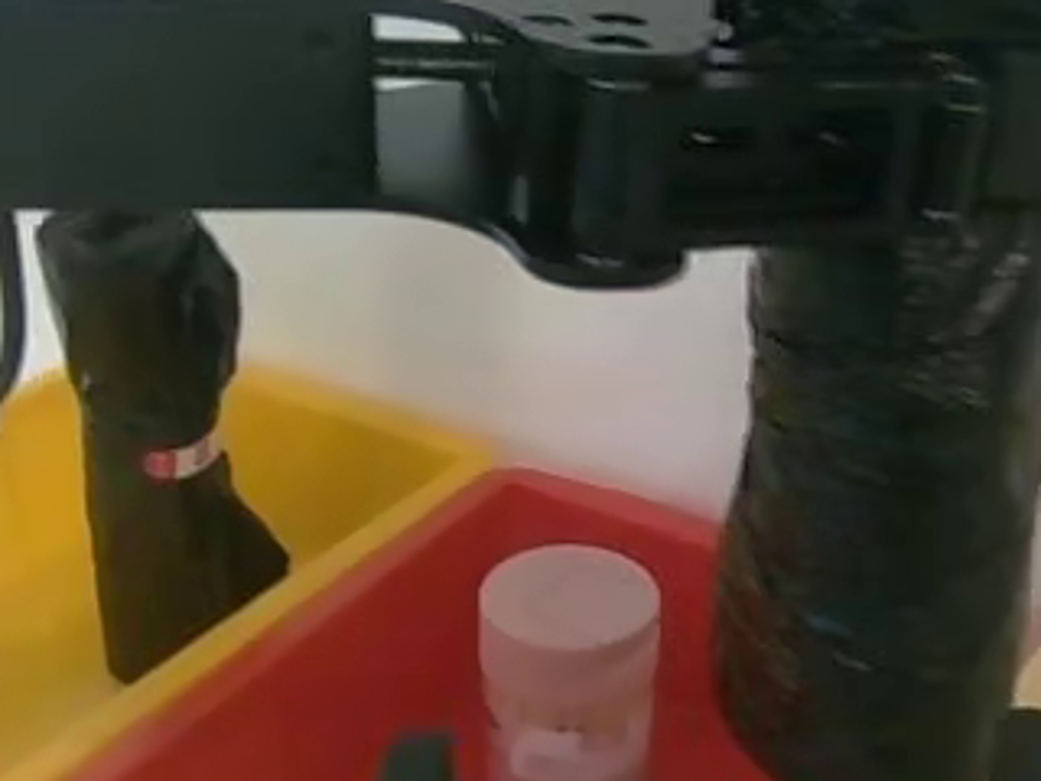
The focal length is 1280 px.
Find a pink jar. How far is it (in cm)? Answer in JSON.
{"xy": [570, 613], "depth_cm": 34.4}
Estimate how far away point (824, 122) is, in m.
0.14
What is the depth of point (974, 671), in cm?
19.6
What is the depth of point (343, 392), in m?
0.48
